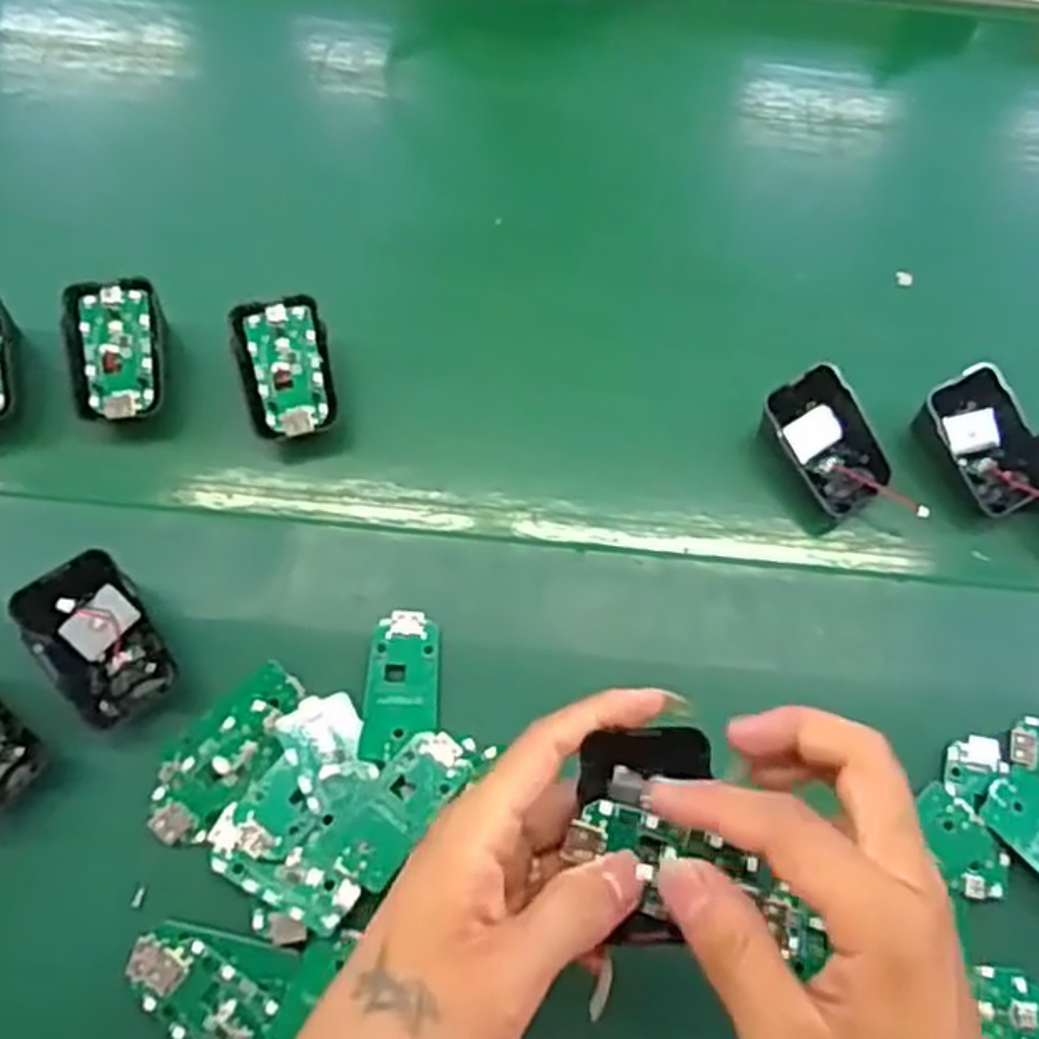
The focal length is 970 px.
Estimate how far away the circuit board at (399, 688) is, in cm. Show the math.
Opposite edges: (399, 609), (392, 757)
Physical span ≈ 6.5 cm
Span in the image = √((399 - 392)² + (757 - 609)²) = 148 px
Depth = focal length · physical span / span in the image = 970 · 6.5 / 148 = 42.6 cm
